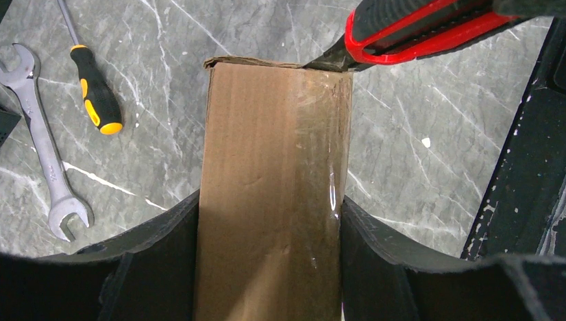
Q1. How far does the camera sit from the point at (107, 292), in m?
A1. 0.061 m

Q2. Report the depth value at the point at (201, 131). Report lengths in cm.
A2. 31.4 cm

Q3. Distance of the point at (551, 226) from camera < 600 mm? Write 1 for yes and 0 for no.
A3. 1

